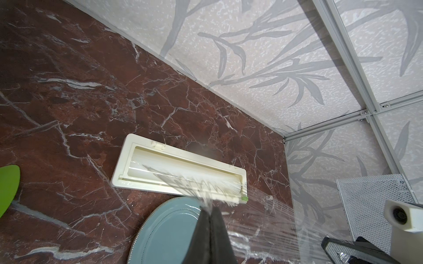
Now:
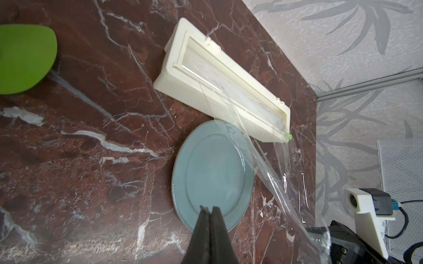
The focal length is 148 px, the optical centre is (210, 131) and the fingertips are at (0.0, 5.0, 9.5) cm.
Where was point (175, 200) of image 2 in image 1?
out of view
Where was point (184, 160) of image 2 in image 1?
[139, 250]
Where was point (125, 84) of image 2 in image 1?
[82, 190]
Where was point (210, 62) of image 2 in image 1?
[158, 157]
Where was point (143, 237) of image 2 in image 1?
out of view
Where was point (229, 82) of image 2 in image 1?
[178, 167]
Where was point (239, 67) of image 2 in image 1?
[187, 151]
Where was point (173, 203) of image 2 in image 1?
out of view
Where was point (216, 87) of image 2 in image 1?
[161, 182]
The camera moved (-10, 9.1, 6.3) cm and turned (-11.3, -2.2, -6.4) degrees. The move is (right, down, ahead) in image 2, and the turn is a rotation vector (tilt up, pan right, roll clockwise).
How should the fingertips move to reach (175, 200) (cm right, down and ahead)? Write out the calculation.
Same point in image 1: out of view, so can't triangulate
Depth ≈ 24.7 cm
Right of the camera ≈ -5.8 cm
Down from the camera ≈ 10.8 cm
From the fingertips = (right, down, depth) - fingertips = (-5.8, 10.8, 24.7) - (0.0, 5.0, 9.5) = (-5.8, 5.8, 15.2) cm
Between the fingers? no
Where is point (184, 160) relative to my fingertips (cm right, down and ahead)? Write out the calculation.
Same point in image 1: (139, 250)
Lens distortion: small
Corrected for the turn = (139, 250) rotated by (11.3, 2.2, 6.4) degrees = (144, 200)
Shift in x = 144 - 184 = -40 px
Pixels from centre = 144 - 210 = -66 px
Depth = (focal length * move right - pixels from centre * move ahead) / shift = (148 * (-10) - (-66) * 6.3) / (-40) = (-1480 - (-415.8)) / (-40) = -1064.2 / (-40) = 26.6 cm
Right of the camera ≈ -4.7 cm
Down from the camera ≈ 5.0 cm
From the fingertips = (right, down, depth) - fingertips = (-4.7, 5.0, 26.6) - (0.0, 5.0, 9.5) = (-4.7, 0.0, 17.1) cm
Between the fingers? no
